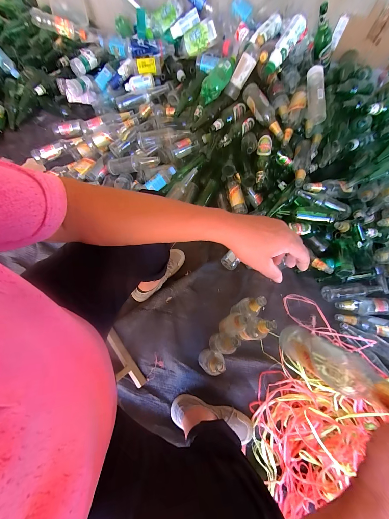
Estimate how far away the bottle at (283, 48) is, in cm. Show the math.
Edges: (304, 16), (266, 74)
Physical size ≈ 28.1 cm
Apparent size = √((304 - 266)² + (74 - 16)²) = 69 px
Focal length ≈ 210 px
Depth = focal length · physical size / apparent size = 210 · 28.1 / 69 = 85.5 cm
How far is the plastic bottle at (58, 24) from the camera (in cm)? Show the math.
Edges: (29, 14), (88, 36)
Physical size ≈ 30.0 cm
Apparent size = √((88 - 29)² + (36 - 14)²) = 63 px
Depth = focal length · physical size / apparent size = 210 · 30.0 / 63 = 100.0 cm
